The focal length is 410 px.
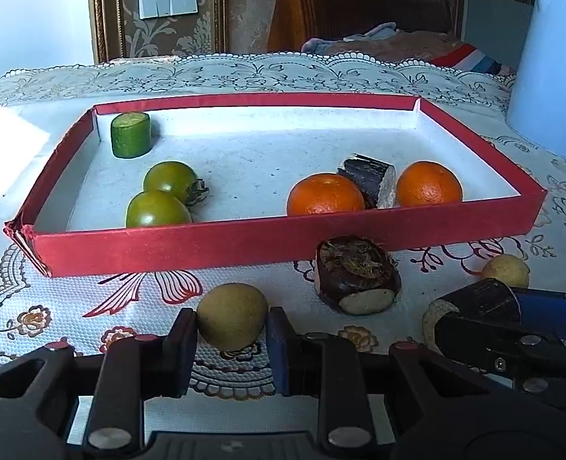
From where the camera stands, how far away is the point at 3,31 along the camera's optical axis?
0.626 meters

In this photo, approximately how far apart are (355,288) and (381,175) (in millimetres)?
83

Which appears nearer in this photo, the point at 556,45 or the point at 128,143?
the point at 128,143

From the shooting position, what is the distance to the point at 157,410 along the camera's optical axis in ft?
0.457

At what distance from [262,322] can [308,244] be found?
0.060 meters

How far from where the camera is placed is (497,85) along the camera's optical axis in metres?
0.649

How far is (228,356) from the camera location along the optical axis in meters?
0.165

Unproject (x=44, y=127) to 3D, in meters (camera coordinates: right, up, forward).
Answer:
(-0.240, 0.104, 0.356)

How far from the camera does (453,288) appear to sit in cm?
20.8

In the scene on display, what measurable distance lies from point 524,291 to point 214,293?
13.3 centimetres

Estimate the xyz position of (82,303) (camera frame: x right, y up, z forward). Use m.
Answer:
(-0.095, -0.036, 0.177)

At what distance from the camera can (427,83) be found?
1.941 feet

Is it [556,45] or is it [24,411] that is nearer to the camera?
[24,411]

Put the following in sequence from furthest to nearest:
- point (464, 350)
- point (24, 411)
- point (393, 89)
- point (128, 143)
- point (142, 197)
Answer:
point (393, 89), point (128, 143), point (142, 197), point (464, 350), point (24, 411)

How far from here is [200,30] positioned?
0.973 meters

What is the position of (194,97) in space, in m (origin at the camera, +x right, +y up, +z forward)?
(-0.074, 0.114, 0.333)

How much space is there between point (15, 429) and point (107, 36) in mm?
914

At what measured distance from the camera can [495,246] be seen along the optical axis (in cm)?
24.1

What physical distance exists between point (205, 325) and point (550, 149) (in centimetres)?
45.3

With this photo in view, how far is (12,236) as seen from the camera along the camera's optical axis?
6.53 inches

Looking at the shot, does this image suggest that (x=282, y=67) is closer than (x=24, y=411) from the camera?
No

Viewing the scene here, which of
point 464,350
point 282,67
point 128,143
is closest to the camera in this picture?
point 464,350

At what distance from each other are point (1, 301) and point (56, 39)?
0.784 meters
